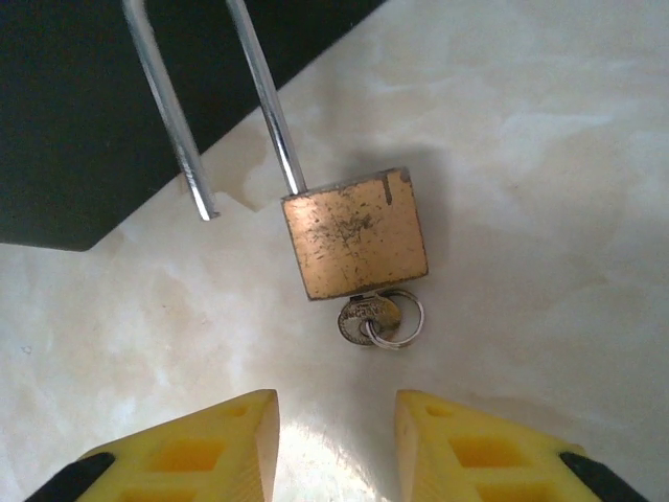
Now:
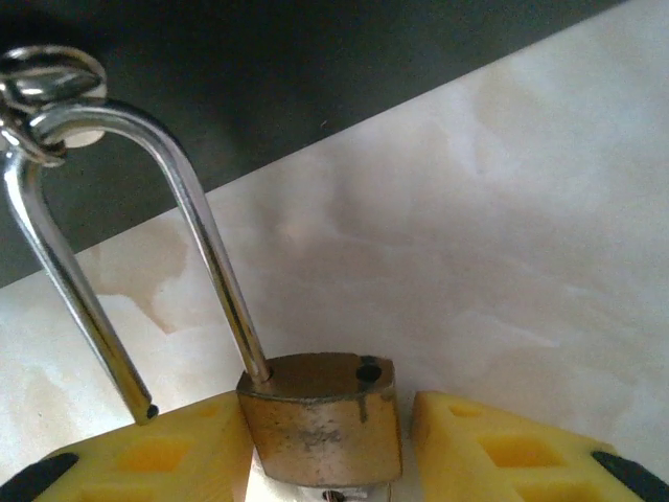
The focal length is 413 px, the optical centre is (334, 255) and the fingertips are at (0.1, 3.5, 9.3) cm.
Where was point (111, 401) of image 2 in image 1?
[216, 281]
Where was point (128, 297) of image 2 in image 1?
[225, 192]
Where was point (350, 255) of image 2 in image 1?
[401, 100]
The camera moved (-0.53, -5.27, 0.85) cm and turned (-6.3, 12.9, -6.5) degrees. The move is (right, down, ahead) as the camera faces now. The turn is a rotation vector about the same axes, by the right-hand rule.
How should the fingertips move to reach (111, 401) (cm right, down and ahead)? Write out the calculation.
Same point in image 1: (216, 281)
Lens distortion: small
Corrected for the turn = (216, 281) rotated by (6.3, -12.9, 6.5) degrees = (107, 215)
Parallax in y = 215 − 401 = -186 px
Pixels from centre = 215 − 255 = -40 px
Depth = (focal length × move down − pixels from centre × move ahead) / parallax = (413 × (-5.27) − (-40) × 0.85) / (-186) = (-2176.51 − (-34)) / (-186) = -2142.51 / (-186) = 11.5 cm
Right of the camera = (x − centre x) × depth / focal length = (111 − 334) × 11.5 / 413 = -6.2 cm
Down from the camera = (y − centre y) × depth / focal length = (401 − 255) × 11.5 / 413 = 4.1 cm
Offset = (right, down, depth) − fingertips = (-6.2, 4.1, 11.5) − (0.1, 3.5, 9.3) = (-6.3, 0.6, 2.2) cm
Between the fingers? no
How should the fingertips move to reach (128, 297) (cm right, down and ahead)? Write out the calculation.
Same point in image 1: (225, 192)
Lens distortion: small
Corrected for the turn = (225, 192) rotated by (6.3, -12.9, 6.5) degrees = (125, 117)
Parallax in y = 117 − 297 = -180 px
Pixels from centre = 117 − 255 = -138 px
Depth = (focal length × move down − pixels from centre × move ahead) / parallax = (413 × (-5.27) − (-138) × 0.85) / (-180) = (-2176.51 − (-117.3)) / (-180) = -2059.21 / (-180) = 11.4 cm
Right of the camera = (x − centre x) × depth / focal length = (128 − 334) × 11.4 / 413 = -5.7 cm
Down from the camera = (y − centre y) × depth / focal length = (297 − 255) × 11.4 / 413 = 1.2 cm
Offset = (right, down, depth) − fingertips = (-5.7, 1.2, 11.4) − (0.1, 3.5, 9.3) = (-5.8, -2.3, 2.1) cm
Between the fingers? no
